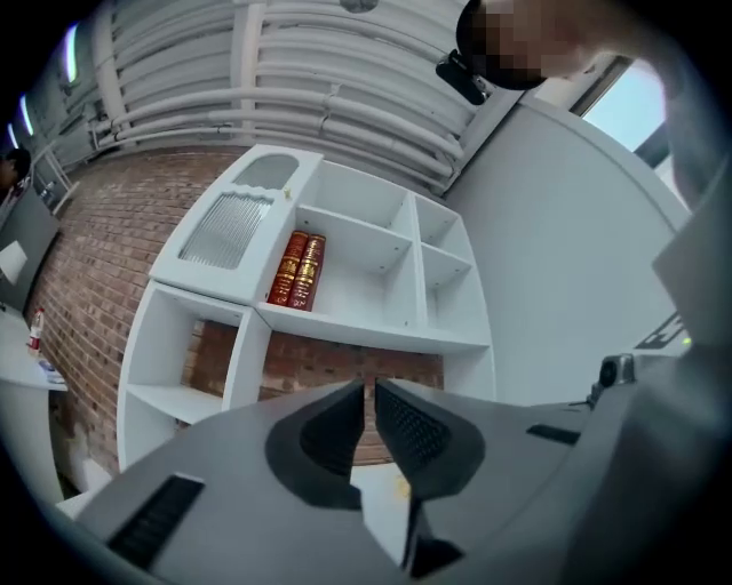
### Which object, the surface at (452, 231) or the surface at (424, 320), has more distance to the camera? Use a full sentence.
Comparing the surface at (424, 320) and the surface at (452, 231), the more distant object is the surface at (452, 231).

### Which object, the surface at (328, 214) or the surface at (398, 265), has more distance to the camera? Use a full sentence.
Comparing the surface at (398, 265) and the surface at (328, 214), the more distant object is the surface at (398, 265).

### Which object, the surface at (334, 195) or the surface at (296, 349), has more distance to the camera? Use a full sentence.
Comparing the surface at (296, 349) and the surface at (334, 195), the more distant object is the surface at (334, 195).

